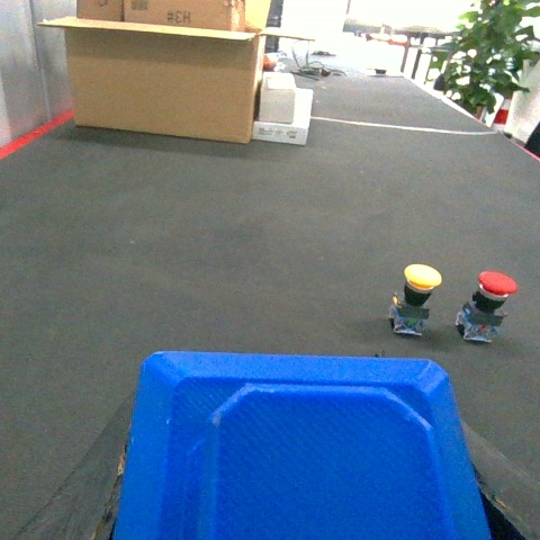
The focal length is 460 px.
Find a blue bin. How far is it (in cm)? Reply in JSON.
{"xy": [252, 447], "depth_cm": 6.1}
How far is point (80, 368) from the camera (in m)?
0.461
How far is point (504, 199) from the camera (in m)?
0.939
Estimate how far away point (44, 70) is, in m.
1.150
